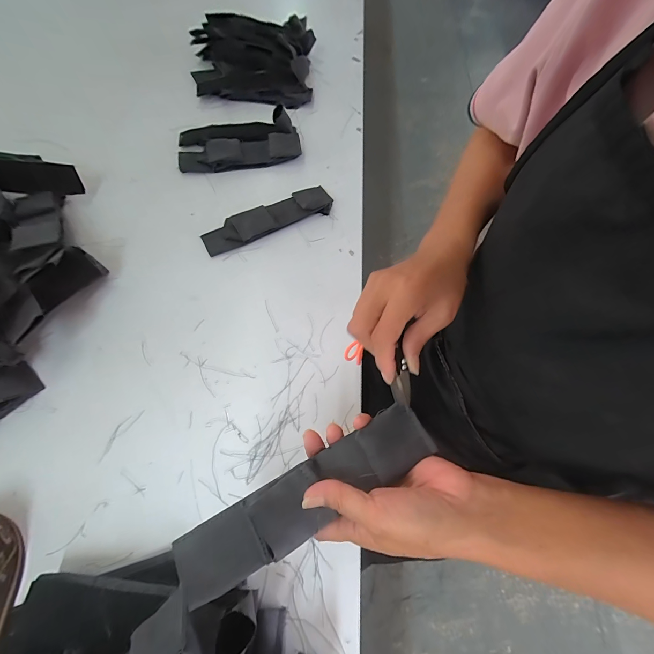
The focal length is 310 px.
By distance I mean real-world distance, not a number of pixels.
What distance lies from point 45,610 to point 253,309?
1.108ft

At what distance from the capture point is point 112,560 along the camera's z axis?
0.992 ft

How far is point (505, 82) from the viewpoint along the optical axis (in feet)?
0.890

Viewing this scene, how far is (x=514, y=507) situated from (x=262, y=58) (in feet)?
2.486

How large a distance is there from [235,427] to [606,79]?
1.314 feet

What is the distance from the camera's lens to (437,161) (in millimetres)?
1614

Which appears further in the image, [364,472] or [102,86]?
[102,86]

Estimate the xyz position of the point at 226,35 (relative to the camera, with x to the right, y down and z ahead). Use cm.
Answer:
(-18.6, -54.0, 57.6)

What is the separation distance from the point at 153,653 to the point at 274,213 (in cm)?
47.1

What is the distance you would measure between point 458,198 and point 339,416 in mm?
262

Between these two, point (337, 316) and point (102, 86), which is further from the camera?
point (102, 86)

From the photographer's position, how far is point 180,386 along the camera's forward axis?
1.224ft

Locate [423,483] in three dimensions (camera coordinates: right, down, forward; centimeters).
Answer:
(6.7, 10.8, 21.5)

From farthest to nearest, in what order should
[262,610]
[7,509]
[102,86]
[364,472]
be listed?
[102,86] > [7,509] > [262,610] > [364,472]

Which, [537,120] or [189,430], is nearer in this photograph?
[537,120]

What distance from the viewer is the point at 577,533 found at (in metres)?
0.188

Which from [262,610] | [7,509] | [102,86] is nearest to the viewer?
[262,610]

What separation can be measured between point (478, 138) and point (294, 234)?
25.4cm

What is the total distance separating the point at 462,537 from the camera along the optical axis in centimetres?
18.2

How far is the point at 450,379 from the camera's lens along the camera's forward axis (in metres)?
0.376

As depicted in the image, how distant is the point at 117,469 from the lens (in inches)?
13.18

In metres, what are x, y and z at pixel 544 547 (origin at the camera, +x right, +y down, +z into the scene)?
(0.128, 0.130, 0.184)

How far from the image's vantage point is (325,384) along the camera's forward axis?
38.0 cm
